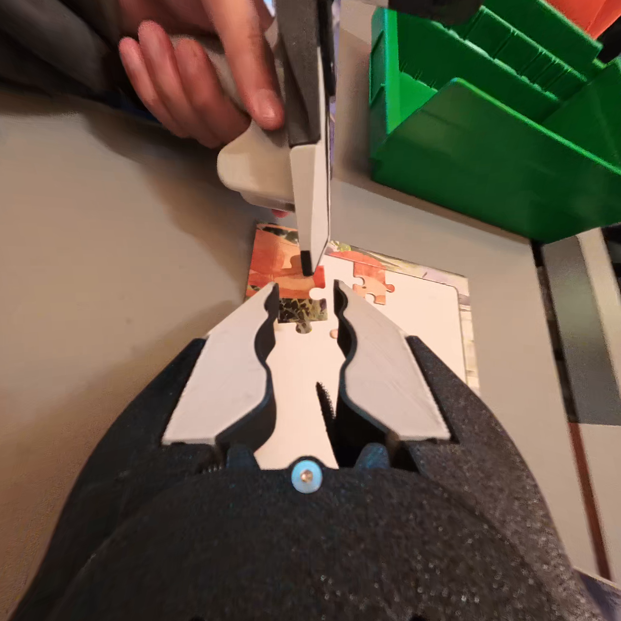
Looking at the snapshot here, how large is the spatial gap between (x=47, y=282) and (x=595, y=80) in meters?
0.60

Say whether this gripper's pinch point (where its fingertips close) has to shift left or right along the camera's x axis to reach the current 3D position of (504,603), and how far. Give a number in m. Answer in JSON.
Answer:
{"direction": "right", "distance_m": 0.029}

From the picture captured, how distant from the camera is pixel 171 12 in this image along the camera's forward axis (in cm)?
13.2

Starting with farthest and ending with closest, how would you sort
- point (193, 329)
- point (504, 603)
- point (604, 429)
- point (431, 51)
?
point (431, 51)
point (604, 429)
point (193, 329)
point (504, 603)

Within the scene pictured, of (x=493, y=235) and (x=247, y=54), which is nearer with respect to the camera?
(x=247, y=54)

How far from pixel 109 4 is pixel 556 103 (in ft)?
1.64

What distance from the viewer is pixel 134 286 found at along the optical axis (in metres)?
0.16

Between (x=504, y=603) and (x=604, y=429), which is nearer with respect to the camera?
(x=504, y=603)

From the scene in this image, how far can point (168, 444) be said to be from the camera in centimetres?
6.1

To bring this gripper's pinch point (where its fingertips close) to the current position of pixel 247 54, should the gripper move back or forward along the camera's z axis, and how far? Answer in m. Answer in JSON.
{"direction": "back", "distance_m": 0.036}

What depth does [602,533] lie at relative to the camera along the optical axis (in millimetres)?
245

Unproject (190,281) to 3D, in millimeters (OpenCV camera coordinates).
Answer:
(-80, -19, 175)

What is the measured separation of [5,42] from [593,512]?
1.830 feet

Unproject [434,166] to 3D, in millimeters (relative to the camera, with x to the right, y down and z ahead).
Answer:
(111, -129, 234)

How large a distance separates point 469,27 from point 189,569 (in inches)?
18.53

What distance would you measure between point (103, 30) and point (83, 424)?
210mm

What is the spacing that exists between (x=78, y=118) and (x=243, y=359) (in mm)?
222

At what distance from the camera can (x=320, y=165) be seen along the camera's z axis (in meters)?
0.13

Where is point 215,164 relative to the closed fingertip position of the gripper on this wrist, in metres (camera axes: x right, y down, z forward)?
(-0.074, -0.100, 0.052)

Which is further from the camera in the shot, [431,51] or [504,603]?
[431,51]

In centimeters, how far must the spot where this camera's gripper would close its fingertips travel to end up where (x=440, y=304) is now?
15.8

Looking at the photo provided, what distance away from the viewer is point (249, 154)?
0.450 ft

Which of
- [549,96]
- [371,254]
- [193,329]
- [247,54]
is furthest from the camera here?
[549,96]

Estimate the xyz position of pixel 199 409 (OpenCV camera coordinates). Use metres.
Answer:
(-0.029, 0.026, 0.069)

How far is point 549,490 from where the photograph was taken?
235 mm

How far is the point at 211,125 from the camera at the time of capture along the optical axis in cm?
15.4

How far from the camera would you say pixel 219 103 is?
0.14 meters
